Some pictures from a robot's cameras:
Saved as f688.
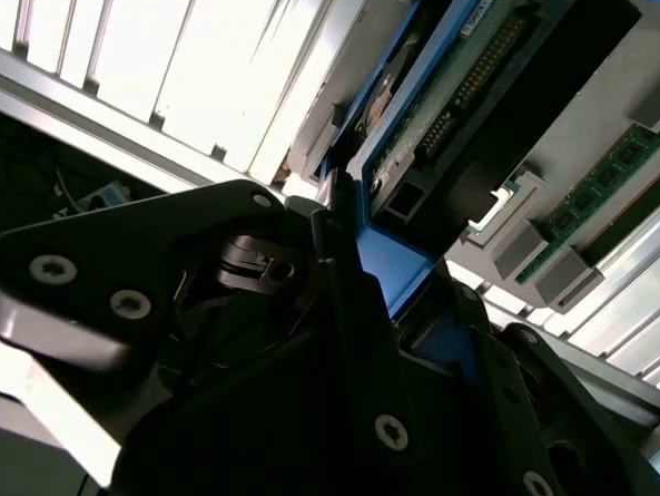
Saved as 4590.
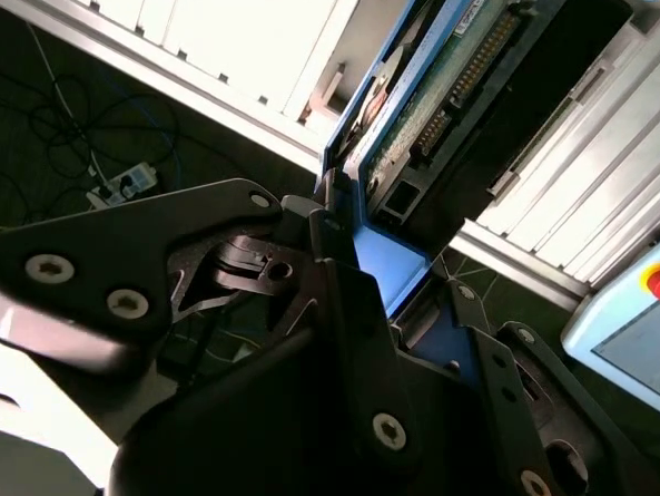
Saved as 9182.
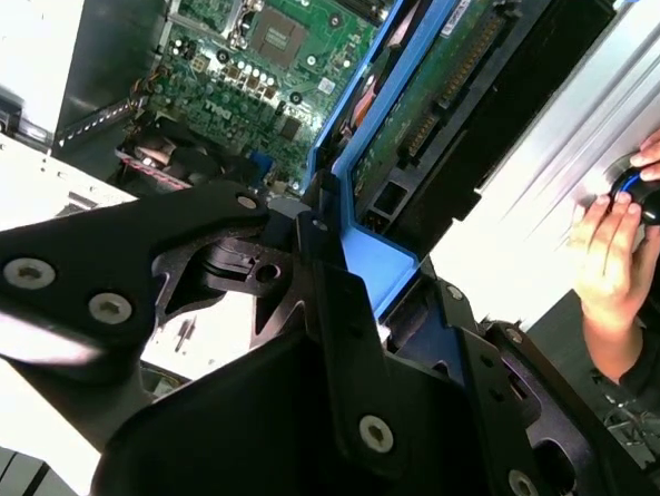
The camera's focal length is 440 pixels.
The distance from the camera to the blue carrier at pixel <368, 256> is 131 mm.
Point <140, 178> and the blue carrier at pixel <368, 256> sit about 236 mm from each other.
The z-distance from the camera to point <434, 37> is 139 mm.
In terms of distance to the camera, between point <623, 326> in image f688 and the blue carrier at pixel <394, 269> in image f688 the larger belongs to point <623, 326> in image f688.
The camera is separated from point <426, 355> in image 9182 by 113 mm.
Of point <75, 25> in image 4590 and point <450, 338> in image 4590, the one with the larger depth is point <75, 25> in image 4590.
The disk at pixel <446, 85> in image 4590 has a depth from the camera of 121 mm.
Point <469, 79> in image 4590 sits 116 mm from the camera.
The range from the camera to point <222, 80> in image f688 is 246 mm.
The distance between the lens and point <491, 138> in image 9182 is 120 mm.
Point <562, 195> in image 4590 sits 435 mm from the camera.
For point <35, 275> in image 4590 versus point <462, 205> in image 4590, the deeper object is point <462, 205> in image 4590.
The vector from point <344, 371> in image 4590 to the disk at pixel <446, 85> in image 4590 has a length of 86 mm.
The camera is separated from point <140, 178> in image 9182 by 310 mm.
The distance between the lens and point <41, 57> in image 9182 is 271 mm.
